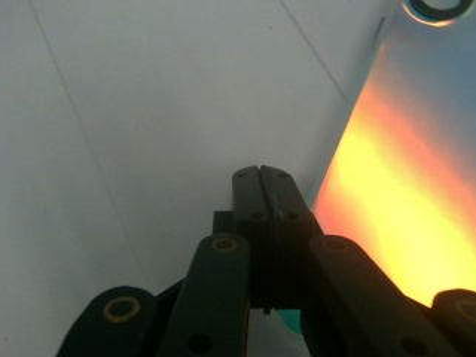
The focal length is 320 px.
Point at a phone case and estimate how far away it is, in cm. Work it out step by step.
Position in the image: (451, 134)
Opposite edges: (430, 29), (430, 299)
Size in the image = 299 − 29 = 270 px
Real size ≈ 9.3 cm
Distance from the camera = focal length × real size ÷ size in the image = 320 × 9.3 ÷ 270 = 11.0 cm
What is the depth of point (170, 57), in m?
0.127
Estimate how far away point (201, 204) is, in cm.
11.4
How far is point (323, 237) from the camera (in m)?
0.074
